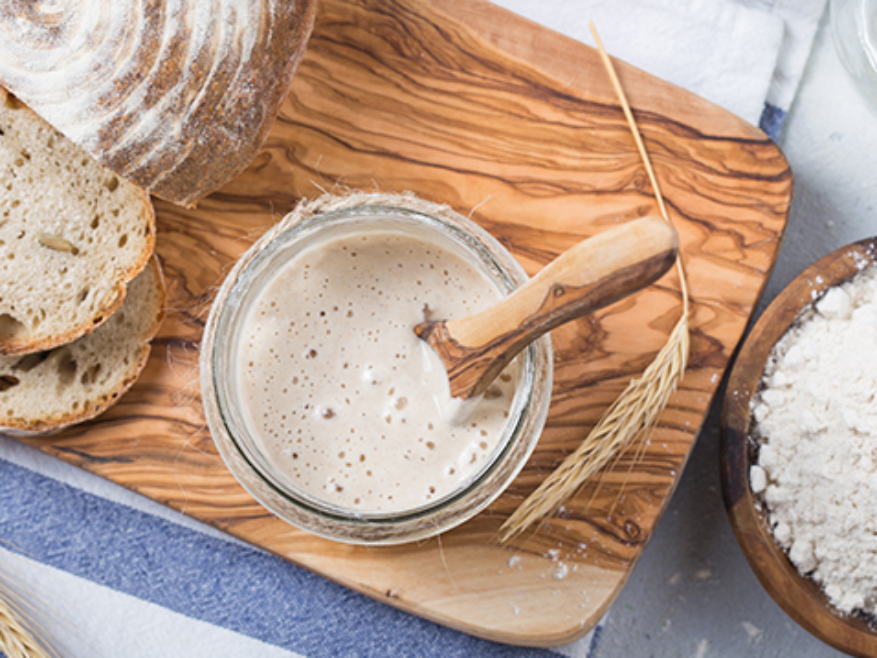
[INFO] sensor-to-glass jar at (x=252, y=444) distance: 343 millimetres.
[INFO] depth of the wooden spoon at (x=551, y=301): 284 millimetres.
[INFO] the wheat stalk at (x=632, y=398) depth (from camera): 366 millimetres.
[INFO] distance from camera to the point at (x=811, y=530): 372 millimetres.
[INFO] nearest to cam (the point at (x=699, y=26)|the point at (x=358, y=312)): The point at (x=358, y=312).
